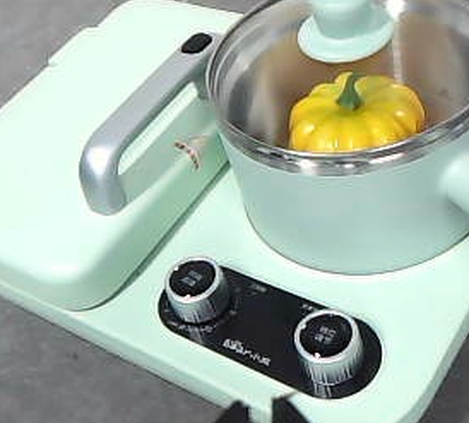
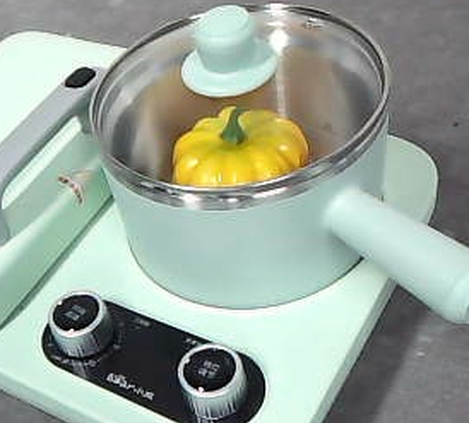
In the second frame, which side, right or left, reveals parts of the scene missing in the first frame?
right
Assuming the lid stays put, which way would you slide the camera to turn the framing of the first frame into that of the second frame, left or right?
right
